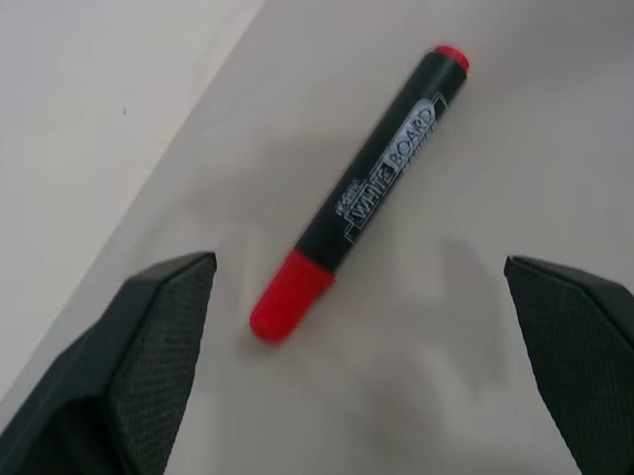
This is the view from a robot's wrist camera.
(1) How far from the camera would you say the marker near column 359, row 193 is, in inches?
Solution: Somewhere near 6.6 inches.
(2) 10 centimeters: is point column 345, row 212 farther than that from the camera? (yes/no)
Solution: yes
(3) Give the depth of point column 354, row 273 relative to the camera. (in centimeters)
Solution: Approximately 17.5 centimeters.
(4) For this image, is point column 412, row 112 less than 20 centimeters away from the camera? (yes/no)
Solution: yes
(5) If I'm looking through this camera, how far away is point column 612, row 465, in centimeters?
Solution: It's about 6.5 centimeters away.
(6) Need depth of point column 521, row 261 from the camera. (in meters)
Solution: About 0.097 meters.
